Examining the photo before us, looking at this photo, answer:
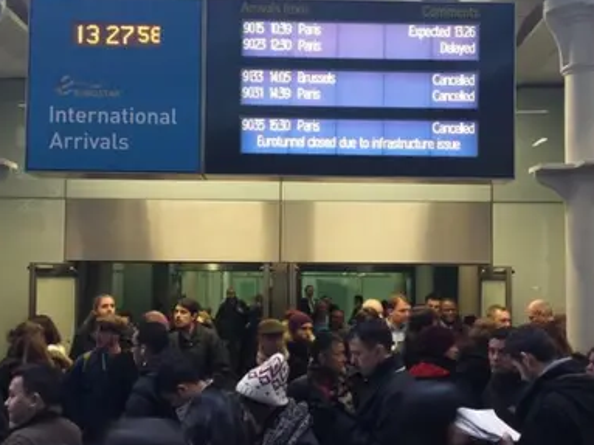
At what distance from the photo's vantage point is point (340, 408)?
16.4 feet

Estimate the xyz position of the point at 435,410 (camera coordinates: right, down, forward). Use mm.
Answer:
(554, 753, 3892)

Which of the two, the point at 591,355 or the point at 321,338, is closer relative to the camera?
the point at 591,355

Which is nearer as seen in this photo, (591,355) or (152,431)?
(152,431)

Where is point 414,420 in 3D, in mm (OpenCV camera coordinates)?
(474, 799, 3903)

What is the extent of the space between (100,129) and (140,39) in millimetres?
728

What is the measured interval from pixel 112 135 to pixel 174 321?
248 centimetres

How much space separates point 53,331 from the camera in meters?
8.20

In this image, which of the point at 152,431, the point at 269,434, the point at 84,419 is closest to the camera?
the point at 152,431

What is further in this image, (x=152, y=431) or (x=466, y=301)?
(x=466, y=301)

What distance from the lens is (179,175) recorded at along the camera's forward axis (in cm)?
708

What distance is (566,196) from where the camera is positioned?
25.4ft

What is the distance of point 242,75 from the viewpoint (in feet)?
23.1

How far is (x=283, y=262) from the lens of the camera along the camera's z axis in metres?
12.1

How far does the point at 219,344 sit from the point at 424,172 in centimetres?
273

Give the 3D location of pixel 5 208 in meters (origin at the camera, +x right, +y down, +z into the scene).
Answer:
(-3.67, -0.18, 12.30)

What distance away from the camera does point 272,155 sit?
6.97 meters

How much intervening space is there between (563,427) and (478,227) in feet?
28.6

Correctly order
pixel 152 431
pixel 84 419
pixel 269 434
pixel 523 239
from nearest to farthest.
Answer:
1. pixel 152 431
2. pixel 269 434
3. pixel 84 419
4. pixel 523 239

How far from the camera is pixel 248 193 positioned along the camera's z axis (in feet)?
40.2

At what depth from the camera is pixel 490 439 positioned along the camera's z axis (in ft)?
13.0

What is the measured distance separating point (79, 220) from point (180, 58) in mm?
5659

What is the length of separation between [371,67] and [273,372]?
10.8 ft
